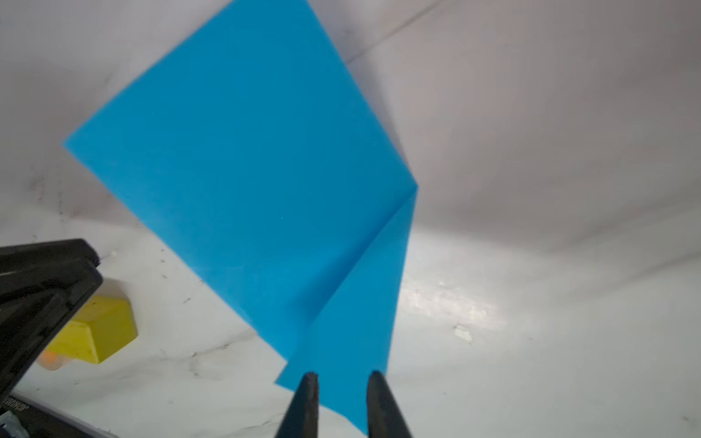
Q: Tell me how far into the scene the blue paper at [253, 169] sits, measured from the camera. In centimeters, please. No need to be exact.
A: 12 centimeters
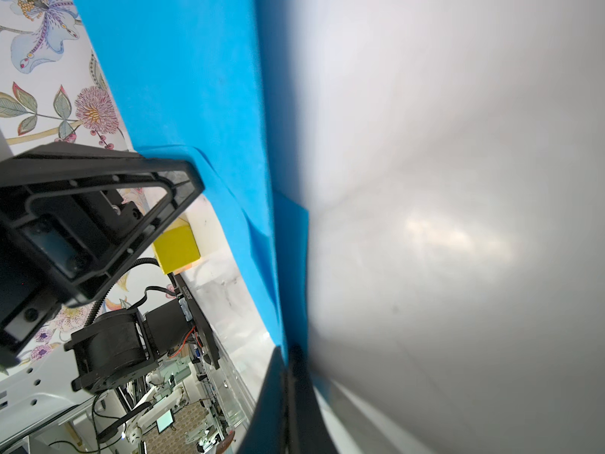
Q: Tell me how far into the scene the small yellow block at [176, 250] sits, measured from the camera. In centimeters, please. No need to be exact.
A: 19 centimeters
